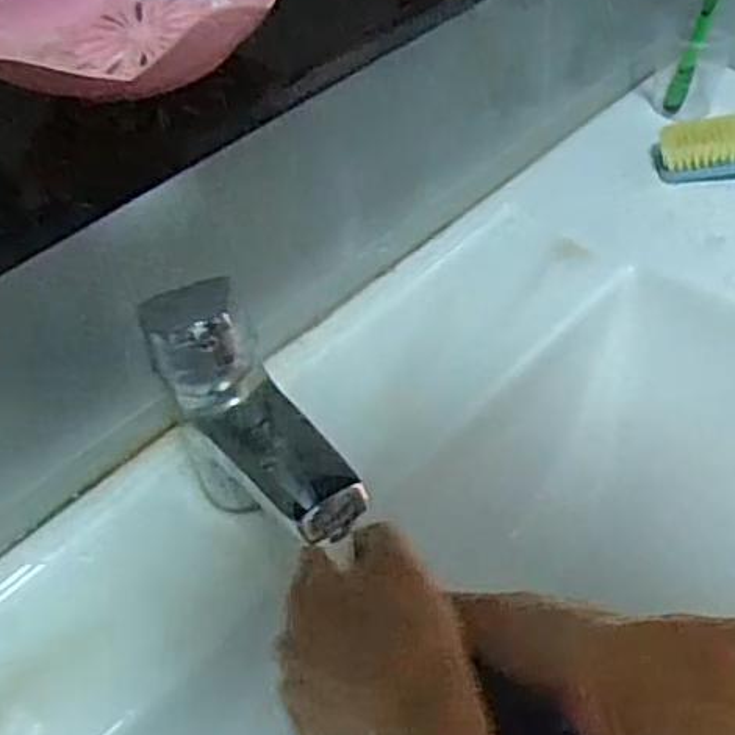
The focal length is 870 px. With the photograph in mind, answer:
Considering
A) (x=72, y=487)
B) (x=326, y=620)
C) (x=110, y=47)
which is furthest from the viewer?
(x=72, y=487)

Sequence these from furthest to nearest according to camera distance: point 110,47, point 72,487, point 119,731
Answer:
point 72,487
point 119,731
point 110,47

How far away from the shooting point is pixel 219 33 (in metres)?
0.26

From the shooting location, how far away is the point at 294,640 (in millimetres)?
377

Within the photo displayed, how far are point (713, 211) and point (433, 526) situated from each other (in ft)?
0.97

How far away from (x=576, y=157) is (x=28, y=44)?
431mm

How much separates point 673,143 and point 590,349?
0.593 ft

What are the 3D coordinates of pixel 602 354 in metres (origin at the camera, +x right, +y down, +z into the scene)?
(0.145, -0.008, 0.526)

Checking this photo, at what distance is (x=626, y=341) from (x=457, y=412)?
11.4 centimetres

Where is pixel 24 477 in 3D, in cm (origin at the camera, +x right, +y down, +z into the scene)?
(-17.3, 5.6, 46.4)

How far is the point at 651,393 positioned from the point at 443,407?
0.415 ft

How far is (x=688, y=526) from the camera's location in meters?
0.50

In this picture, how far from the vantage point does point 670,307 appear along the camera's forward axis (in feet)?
1.75

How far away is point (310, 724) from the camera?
0.36 m

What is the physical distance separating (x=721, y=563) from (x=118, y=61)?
405 millimetres

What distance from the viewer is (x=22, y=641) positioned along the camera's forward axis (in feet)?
1.46

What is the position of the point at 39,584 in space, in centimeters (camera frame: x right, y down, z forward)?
(-16.3, 10.8, 45.8)

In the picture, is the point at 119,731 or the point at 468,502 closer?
the point at 119,731

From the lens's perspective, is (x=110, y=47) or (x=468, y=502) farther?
(x=468, y=502)

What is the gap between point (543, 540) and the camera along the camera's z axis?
50.8 centimetres

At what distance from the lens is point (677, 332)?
524 millimetres

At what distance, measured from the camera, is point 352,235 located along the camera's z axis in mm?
546

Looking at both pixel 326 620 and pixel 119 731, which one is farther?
pixel 119 731
